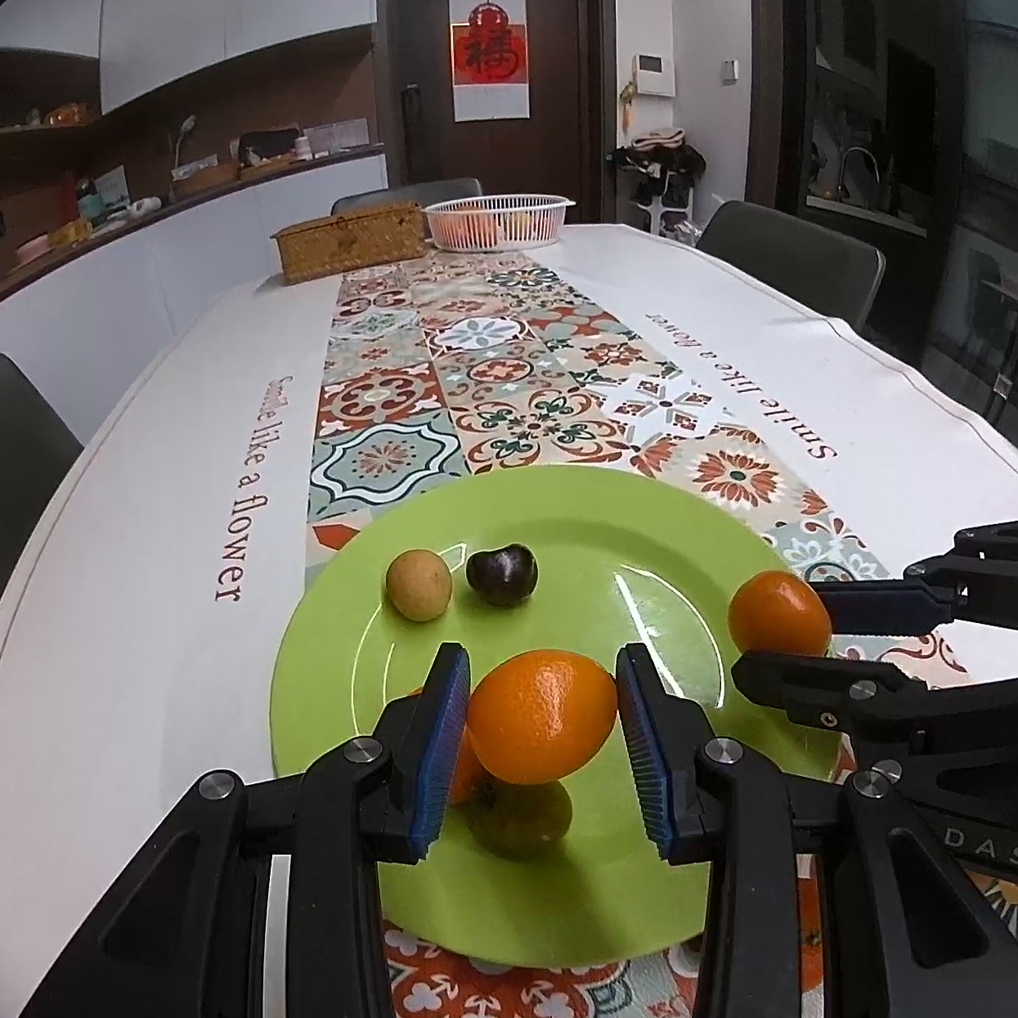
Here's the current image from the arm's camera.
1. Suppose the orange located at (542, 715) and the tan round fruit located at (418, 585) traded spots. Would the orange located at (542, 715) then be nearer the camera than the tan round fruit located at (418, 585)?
no
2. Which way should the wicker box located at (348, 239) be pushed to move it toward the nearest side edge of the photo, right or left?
left
